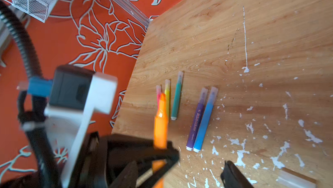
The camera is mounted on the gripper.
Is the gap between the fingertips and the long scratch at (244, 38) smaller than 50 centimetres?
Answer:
Yes.
